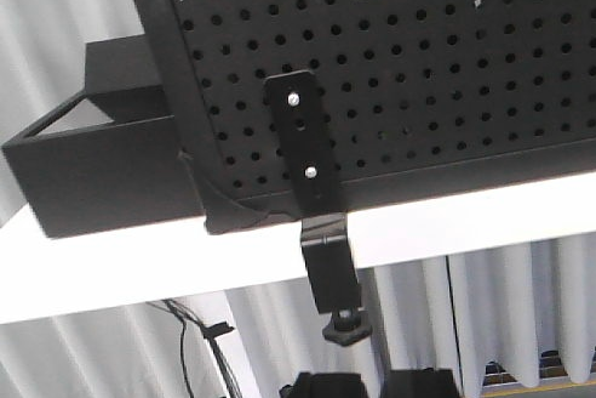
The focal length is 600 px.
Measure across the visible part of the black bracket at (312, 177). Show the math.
Physical size ≈ 18.3 cm
Edge pixels: (289, 74), (350, 344)
Apparent size = √((350 - 289)² + (344 - 74)²) = 277 px
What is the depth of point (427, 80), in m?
0.350
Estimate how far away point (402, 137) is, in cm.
36.9
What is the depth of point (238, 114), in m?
0.360
